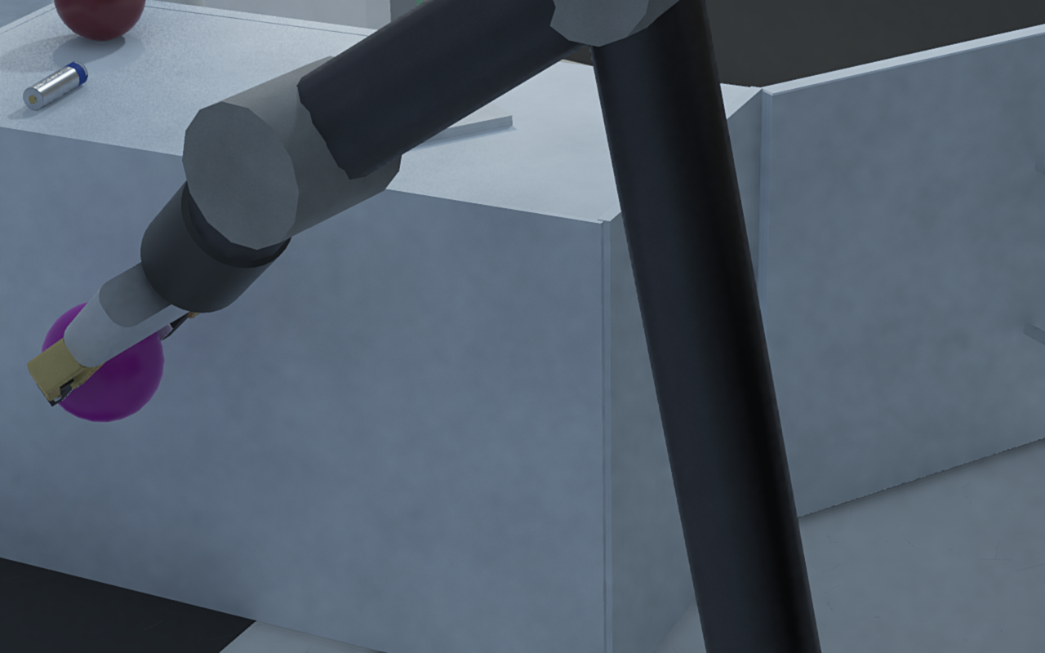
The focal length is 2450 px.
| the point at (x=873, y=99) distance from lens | 4.8 feet |
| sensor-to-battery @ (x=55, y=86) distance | 4.7 feet |
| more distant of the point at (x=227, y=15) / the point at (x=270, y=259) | The point at (x=227, y=15) |
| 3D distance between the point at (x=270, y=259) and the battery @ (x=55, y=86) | 1.1 feet |
